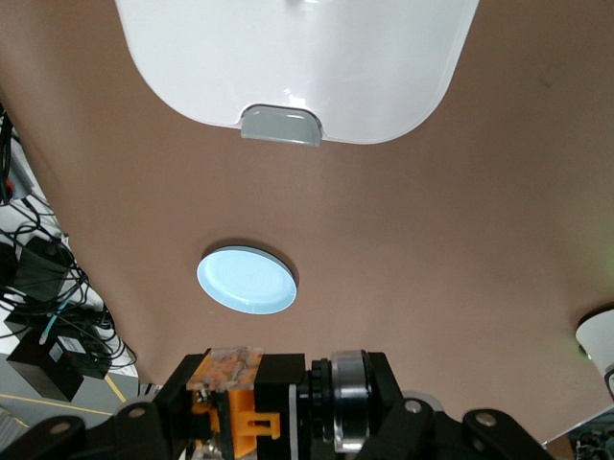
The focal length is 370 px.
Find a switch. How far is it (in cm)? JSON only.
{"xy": [281, 126], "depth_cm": 29.8}
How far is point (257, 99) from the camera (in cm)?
28.8
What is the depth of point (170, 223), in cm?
63.1
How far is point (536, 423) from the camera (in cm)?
98.6
